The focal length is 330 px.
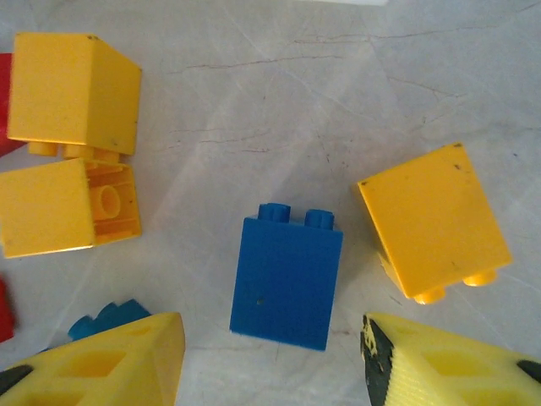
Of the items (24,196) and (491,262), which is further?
(24,196)

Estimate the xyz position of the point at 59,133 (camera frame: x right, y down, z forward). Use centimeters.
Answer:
(-7.3, -2.5, 11.6)

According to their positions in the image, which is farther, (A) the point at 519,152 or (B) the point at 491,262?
(A) the point at 519,152

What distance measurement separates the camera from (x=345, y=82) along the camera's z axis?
5.15 inches

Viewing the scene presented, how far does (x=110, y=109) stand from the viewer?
0.414ft

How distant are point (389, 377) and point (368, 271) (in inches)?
2.43

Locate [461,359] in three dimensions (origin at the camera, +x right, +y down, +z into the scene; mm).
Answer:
(41, 32, 69)

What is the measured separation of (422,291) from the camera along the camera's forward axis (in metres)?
0.099

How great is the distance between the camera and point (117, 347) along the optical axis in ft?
0.232

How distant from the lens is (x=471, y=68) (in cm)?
12.3

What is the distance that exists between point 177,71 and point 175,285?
0.303 feet

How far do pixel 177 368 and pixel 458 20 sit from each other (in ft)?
0.499

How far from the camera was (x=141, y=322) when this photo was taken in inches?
3.27

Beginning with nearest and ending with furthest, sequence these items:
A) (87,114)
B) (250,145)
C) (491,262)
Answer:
(491,262) < (87,114) < (250,145)

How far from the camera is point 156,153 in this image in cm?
14.4

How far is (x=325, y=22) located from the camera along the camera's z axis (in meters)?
0.131

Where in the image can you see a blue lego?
(287, 282)

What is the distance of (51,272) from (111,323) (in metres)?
0.051
